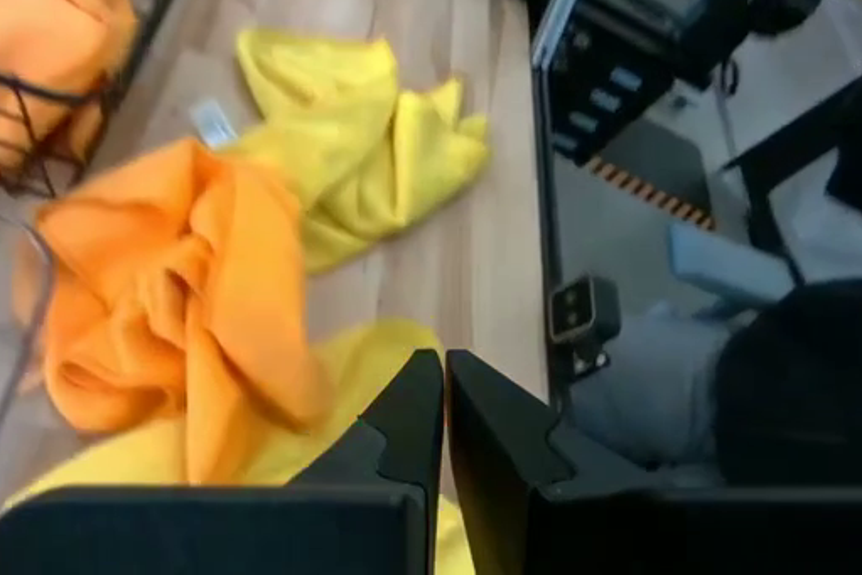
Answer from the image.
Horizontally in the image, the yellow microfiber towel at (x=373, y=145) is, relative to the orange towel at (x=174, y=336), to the right.
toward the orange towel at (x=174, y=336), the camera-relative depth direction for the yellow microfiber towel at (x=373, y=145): closer
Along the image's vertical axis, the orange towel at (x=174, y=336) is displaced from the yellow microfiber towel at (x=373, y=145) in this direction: down.
